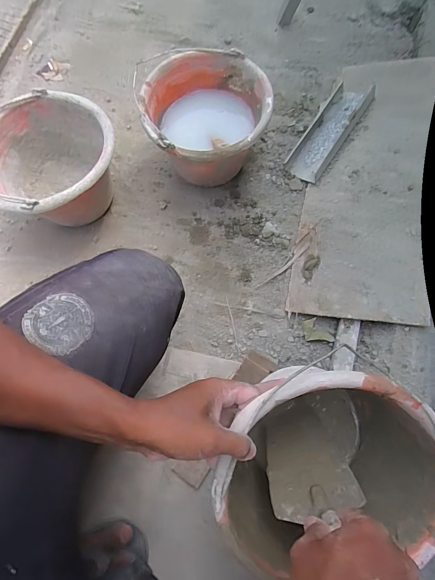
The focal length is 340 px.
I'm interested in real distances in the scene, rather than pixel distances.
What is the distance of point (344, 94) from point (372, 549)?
838mm

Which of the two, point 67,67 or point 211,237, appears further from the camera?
point 67,67

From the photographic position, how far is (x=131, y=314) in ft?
1.28

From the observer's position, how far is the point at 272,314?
2.120 ft

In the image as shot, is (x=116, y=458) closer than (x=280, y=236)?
Yes

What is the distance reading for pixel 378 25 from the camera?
92.1 centimetres

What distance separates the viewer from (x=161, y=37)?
88.7 centimetres

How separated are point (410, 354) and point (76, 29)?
109.0 centimetres

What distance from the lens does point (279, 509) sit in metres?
0.35

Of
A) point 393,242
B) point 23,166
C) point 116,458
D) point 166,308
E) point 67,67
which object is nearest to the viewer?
point 166,308

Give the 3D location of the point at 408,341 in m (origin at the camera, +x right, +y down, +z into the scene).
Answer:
(0.321, 0.087, 0.573)

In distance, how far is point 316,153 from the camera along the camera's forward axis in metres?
0.74

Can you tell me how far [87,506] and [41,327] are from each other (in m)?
0.35

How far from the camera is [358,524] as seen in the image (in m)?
0.24

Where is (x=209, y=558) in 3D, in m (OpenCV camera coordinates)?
(-0.011, 0.397, 0.504)

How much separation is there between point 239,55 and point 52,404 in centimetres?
66.9

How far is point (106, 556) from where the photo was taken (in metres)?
0.48

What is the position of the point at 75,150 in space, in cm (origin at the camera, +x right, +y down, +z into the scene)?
(-29.7, -29.1, 71.5)

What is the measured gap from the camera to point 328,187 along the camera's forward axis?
2.325ft

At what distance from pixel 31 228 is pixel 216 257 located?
0.40m

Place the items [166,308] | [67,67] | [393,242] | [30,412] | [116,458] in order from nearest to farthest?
[30,412] → [166,308] → [116,458] → [393,242] → [67,67]

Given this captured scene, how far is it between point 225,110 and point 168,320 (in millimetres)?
506
